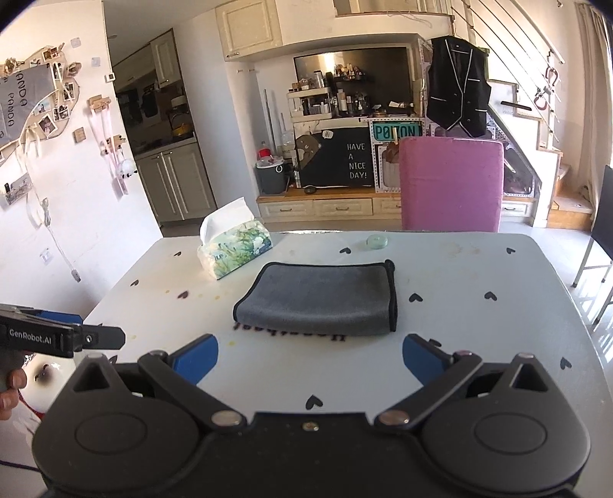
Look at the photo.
<question>depth from camera for point (187, 212)
No need to be exact.</question>
<answer>Roughly 2.7m.</answer>
<question>ok so point (463, 164) and point (341, 218), which one is further away from the camera in this shot</question>
<answer>Point (341, 218).</answer>
<question>Depth reading at point (459, 300)? No need to be exact.</question>
<answer>Roughly 0.5m.</answer>
<question>Which is closer: point (278, 87), point (314, 400)?</question>
<answer>Point (314, 400).</answer>
<question>Need depth of point (489, 89) from the camera. No need to be exact.</question>
<answer>Roughly 1.4m.</answer>
